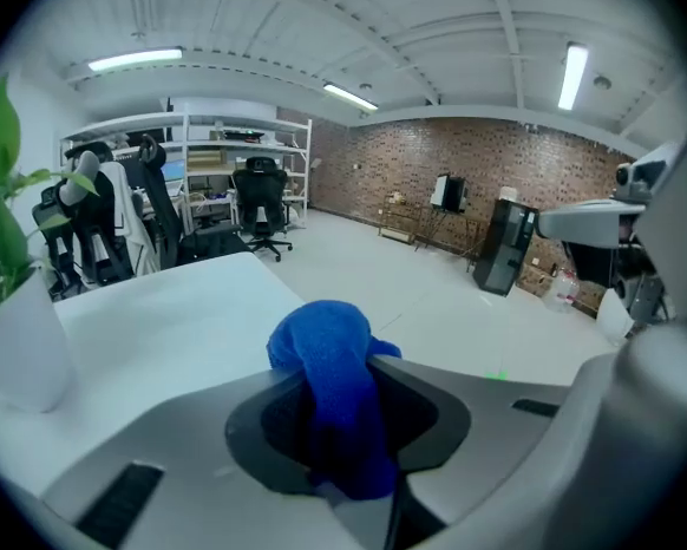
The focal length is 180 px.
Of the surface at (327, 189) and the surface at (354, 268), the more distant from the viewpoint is the surface at (327, 189).
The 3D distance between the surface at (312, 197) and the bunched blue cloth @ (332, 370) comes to 598 centimeters.
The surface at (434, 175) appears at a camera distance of 284 centimeters.
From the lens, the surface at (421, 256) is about 260 centimeters away.
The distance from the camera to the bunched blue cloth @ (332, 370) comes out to 8 centimeters.
